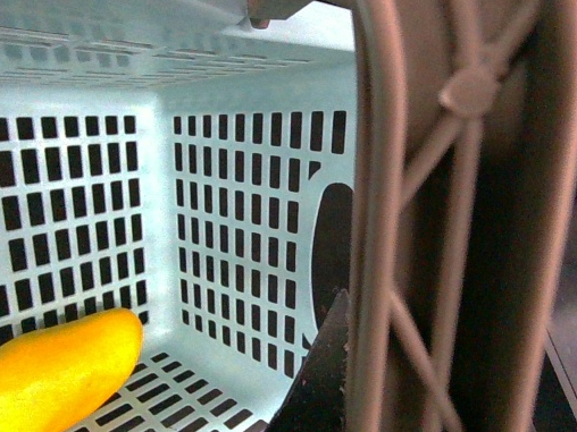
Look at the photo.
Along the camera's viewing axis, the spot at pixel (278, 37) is 139 millimetres out.
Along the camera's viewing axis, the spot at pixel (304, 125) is 255 millimetres out.
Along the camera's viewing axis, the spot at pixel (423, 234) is 65 millimetres out.
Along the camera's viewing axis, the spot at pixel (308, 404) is 70 millimetres out.
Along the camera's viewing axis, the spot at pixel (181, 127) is 329 millimetres out.
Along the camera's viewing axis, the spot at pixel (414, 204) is 65 millimetres out.
